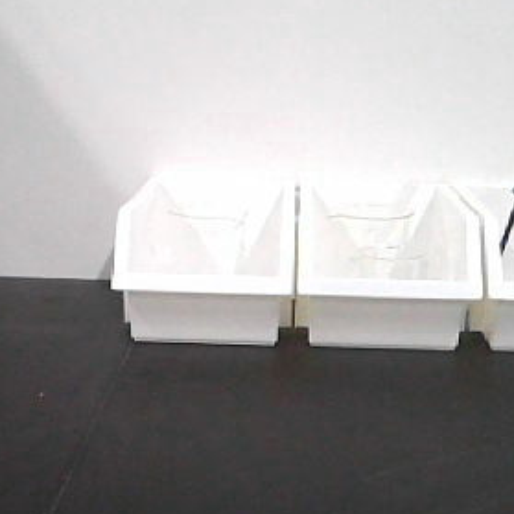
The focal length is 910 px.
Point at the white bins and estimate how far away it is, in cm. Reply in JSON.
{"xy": [385, 264], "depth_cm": 90.6}
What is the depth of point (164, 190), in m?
0.912
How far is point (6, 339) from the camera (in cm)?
78.7
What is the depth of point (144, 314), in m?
0.779
